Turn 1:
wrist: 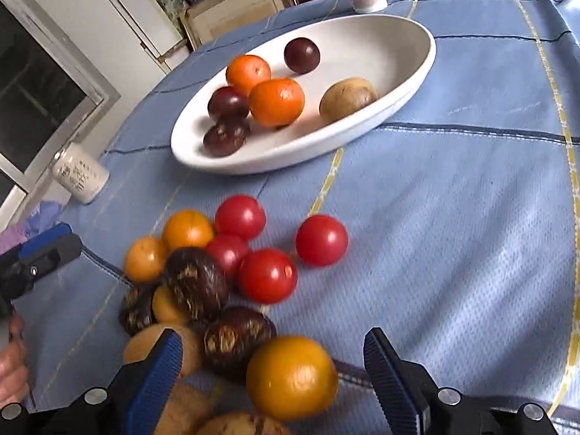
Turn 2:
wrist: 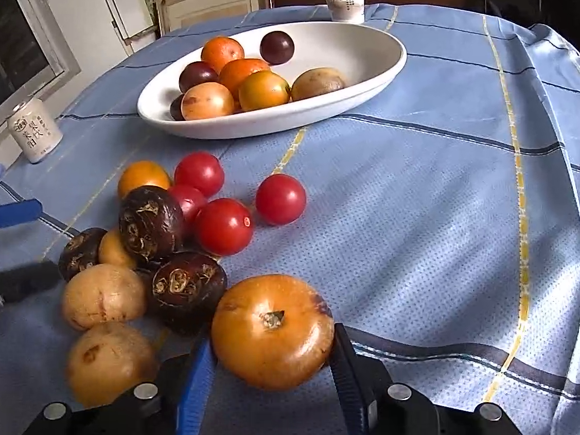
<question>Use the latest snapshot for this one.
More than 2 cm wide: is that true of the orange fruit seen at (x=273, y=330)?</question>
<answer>Yes.</answer>
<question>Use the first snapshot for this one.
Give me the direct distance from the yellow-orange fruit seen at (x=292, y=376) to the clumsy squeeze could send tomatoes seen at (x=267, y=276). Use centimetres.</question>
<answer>5.6</answer>
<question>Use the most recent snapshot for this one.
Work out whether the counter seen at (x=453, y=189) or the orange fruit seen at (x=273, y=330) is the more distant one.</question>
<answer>counter</answer>
